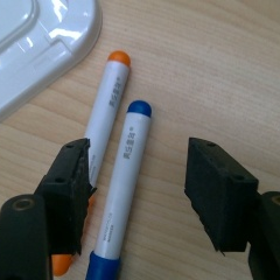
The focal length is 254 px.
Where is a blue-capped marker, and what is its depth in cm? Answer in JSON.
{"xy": [127, 169], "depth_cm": 14.1}
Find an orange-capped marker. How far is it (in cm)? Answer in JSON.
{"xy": [110, 99], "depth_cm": 15.0}
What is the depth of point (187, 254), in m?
0.143
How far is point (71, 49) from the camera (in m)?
0.163
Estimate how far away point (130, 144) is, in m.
0.143
